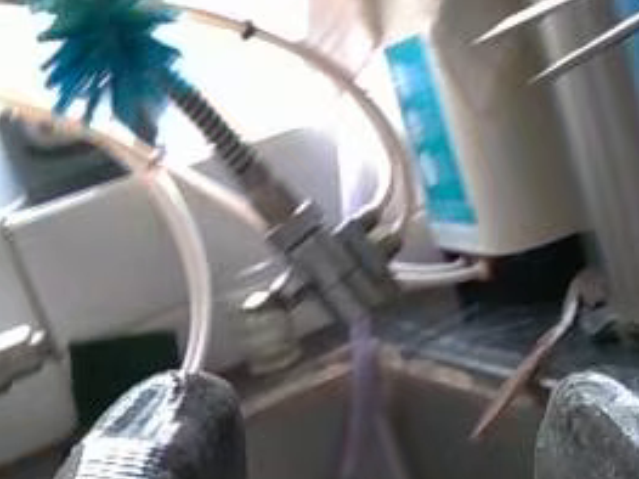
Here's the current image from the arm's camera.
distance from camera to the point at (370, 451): 55.0 centimeters
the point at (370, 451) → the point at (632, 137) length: 25.0 centimeters
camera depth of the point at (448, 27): 47.0 centimeters
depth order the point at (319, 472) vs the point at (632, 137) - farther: the point at (319, 472)
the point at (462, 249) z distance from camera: 54.8 centimeters
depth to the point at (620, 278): 39.9 centimeters
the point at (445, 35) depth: 47.1 centimeters
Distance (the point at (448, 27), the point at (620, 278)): 14.9 centimeters
